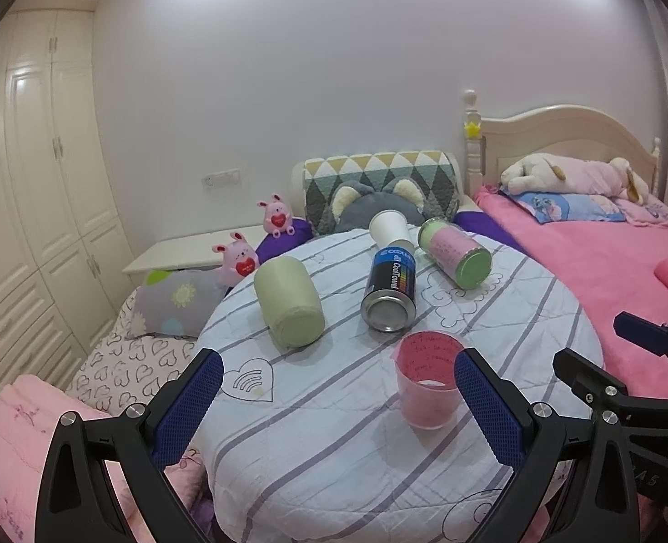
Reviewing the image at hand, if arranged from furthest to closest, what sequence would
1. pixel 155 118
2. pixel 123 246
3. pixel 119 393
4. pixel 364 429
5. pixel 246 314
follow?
pixel 123 246
pixel 155 118
pixel 119 393
pixel 246 314
pixel 364 429

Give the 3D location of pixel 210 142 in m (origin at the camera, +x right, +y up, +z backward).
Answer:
(-0.652, 0.674, -1.259)

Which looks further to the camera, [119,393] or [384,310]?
[119,393]

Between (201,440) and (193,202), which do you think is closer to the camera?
(201,440)

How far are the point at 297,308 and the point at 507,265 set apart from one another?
0.347 metres

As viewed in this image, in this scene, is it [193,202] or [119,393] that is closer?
[119,393]

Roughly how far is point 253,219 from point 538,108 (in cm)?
166.0

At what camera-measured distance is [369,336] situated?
1.056 feet

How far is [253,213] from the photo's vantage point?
4.786 feet

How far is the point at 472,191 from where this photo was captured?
1.200 metres

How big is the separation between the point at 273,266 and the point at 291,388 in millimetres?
157

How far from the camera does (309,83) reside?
1073mm

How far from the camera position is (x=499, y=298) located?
33.8cm

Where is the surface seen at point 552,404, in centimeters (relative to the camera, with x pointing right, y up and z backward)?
(20.7, -12.7, -18.2)

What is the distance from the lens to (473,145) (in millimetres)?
1107

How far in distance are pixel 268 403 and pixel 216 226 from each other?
1472mm

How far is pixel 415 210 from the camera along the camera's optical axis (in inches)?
39.92

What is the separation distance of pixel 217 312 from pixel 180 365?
0.670 m

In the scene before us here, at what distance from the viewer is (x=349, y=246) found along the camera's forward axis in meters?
0.538

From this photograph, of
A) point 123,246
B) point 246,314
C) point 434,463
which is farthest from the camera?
point 123,246

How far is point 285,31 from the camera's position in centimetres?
92.6

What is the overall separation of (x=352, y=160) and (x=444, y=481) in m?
1.208

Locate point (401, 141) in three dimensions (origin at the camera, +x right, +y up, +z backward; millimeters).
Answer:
(312, 603, -1181)
